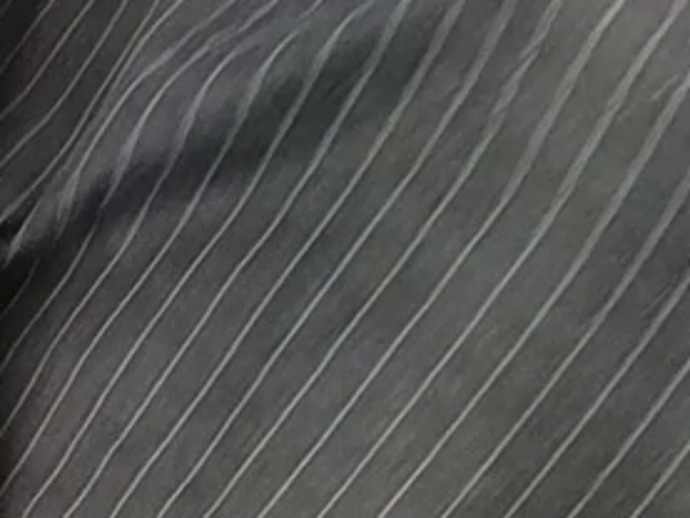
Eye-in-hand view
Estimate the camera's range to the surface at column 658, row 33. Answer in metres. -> roughly 0.196 m
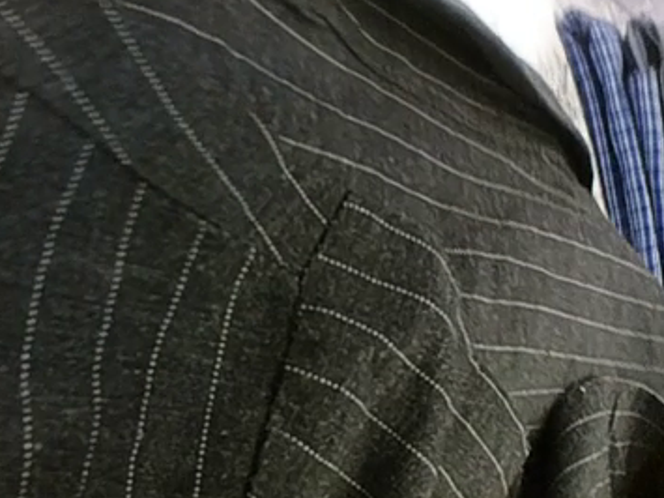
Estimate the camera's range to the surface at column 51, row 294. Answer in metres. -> roughly 0.086 m
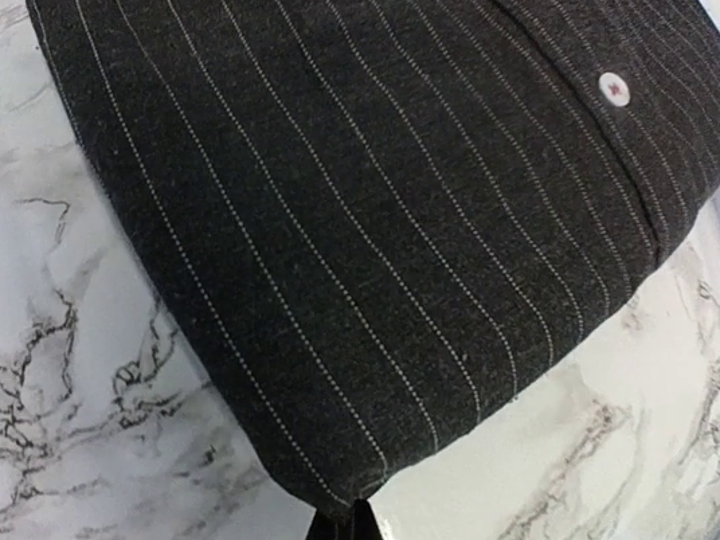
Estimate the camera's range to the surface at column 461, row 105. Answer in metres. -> roughly 0.131 m
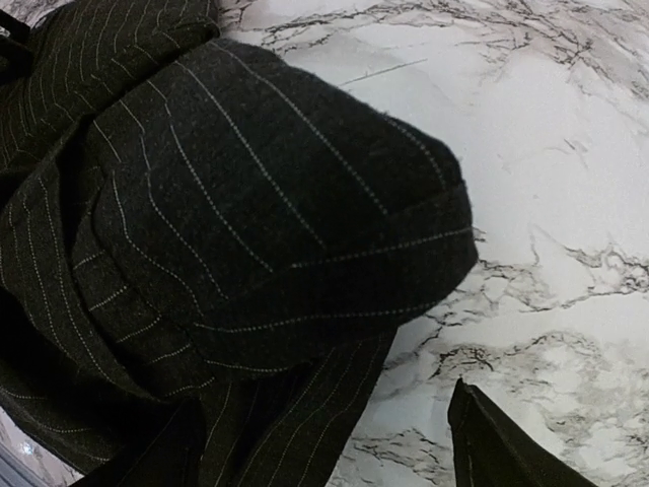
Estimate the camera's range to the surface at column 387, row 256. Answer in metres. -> roughly 0.060 m
